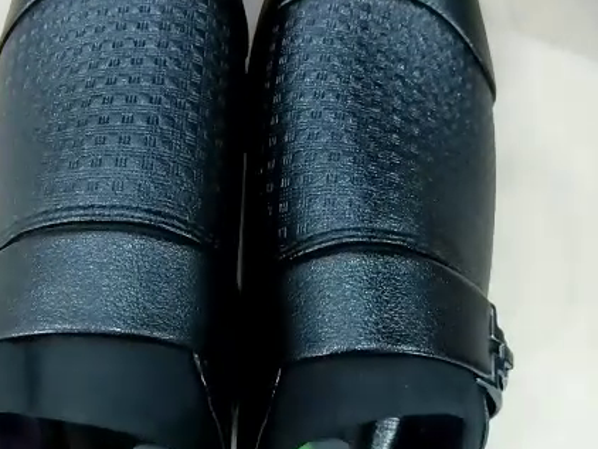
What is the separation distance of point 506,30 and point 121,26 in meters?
0.150

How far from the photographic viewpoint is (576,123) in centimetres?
20.0

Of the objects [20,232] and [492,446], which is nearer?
[20,232]

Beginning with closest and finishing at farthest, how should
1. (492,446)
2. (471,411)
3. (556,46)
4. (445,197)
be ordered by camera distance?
(471,411)
(445,197)
(556,46)
(492,446)

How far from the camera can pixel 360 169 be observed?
12.3cm

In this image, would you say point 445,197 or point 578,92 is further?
point 578,92

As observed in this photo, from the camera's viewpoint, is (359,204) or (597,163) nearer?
(359,204)

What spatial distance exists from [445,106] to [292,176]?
4.8 cm

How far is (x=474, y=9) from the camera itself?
0.498 feet

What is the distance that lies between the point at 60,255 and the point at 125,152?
2.7 centimetres

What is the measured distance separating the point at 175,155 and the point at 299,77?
0.129 feet

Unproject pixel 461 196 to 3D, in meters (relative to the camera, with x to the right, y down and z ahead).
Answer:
(0.043, -0.008, 0.133)

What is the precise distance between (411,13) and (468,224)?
0.061 m

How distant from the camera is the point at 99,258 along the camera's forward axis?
0.101 metres

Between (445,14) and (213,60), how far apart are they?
0.070 metres

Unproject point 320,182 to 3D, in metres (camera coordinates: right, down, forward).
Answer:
(0.005, -0.010, 0.123)

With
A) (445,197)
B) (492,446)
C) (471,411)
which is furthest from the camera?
(492,446)

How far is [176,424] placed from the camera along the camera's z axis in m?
0.093

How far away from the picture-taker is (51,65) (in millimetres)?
118

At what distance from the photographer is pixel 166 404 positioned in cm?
9.3

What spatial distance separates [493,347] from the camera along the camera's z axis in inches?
4.78

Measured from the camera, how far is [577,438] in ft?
0.756

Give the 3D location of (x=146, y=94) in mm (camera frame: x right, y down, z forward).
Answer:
(-35, -31, 116)
